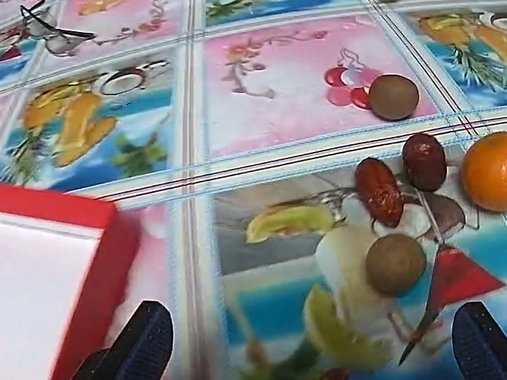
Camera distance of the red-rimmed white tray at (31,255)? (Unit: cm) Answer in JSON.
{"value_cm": 16.6}
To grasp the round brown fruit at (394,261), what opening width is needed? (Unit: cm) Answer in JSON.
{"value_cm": 2.2}
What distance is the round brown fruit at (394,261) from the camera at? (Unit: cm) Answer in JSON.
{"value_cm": 14.4}
